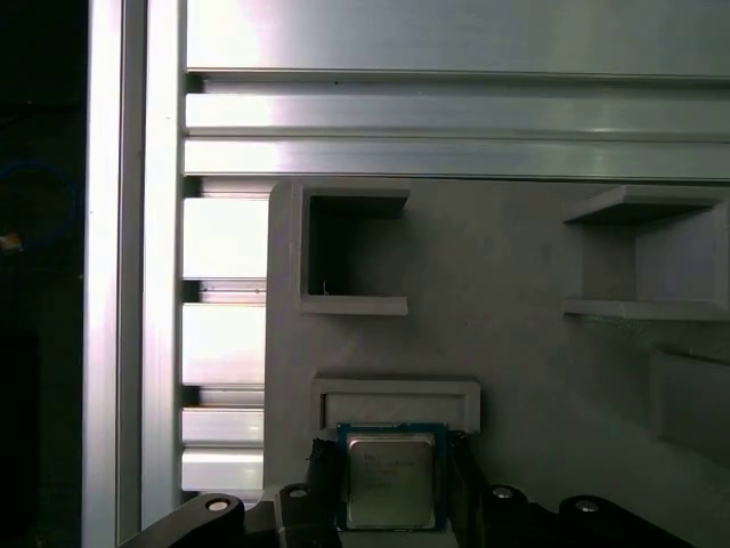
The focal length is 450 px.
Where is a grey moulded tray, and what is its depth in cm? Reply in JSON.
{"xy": [650, 246], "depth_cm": 15.4}
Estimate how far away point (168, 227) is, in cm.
17.1
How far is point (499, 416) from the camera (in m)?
0.164
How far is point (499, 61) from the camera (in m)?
0.173
